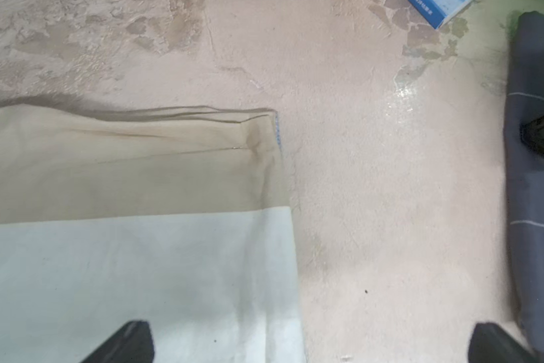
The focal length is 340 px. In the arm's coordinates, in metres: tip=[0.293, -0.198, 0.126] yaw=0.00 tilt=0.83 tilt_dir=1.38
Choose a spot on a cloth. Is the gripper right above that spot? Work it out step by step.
Cloth: pixel (55, 224)
Where the gripper would land: (280, 308)
Gap right in the picture: about -0.126 m
Gap up in the picture: about 0.042 m
Picture right, in the arm's axes = (cos(yaw), sin(yaw)) = (cos(0.00), sin(0.00)) = (1.000, 0.000)
Picture up, in the arm's axes = (-sin(yaw), cos(yaw)) = (0.000, 1.000)
Move = gap right * picture right + gap up * picture up = -0.126 * (1.000, 0.000) + 0.042 * (0.000, 1.000) = (-0.126, 0.042) m
Goal = tip + move = (0.293, -0.198) + (-0.126, 0.042) = (0.167, -0.156) m
Distance to move = sqrt((-0.126)^2 + 0.042^2) = 0.133 m
Lined up (within 0.02 m)? 0.133 >= 0.02, so no
